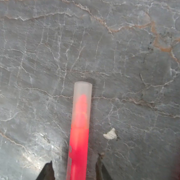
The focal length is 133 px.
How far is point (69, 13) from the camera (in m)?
0.13
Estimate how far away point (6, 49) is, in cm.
13.5
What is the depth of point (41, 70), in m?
0.13
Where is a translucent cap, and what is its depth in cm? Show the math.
Pixel: (82, 104)
Edges: (80, 127), (83, 81)
Span in pixels = sqrt((83 - 80)^2 + (127 - 81)^2) = 46 px
Real span ≈ 3.6 cm
Distance = focal length * real span / span in pixels = 133 * 3.6 / 46 = 10.4 cm
